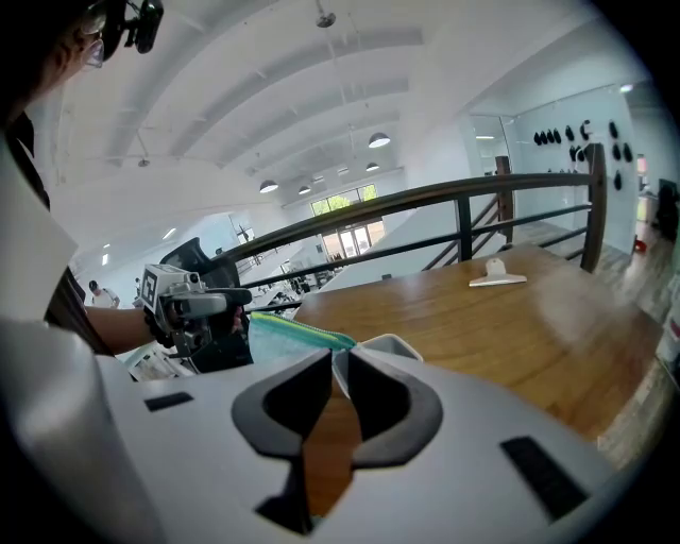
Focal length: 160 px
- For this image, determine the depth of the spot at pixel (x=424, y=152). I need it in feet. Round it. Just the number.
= 12
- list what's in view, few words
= gripper jaws, teal zip pouch, white container, white clip-like tool, wooden table, railing, pendant lights, person
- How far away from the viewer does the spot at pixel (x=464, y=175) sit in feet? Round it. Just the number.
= 8
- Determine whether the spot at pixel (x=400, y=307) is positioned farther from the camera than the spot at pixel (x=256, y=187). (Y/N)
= N
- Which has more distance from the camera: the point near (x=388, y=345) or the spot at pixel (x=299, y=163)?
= spot at pixel (x=299, y=163)
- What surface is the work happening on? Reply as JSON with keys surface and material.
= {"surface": "table", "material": "brown wood"}
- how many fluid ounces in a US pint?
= A US pint is 16 US fluid ounces.
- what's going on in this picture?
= A wide-angle gripper view shows a person with a handheld gripper device by a teal zip pouch at a wooden table, with a railing and a bright open room behind.
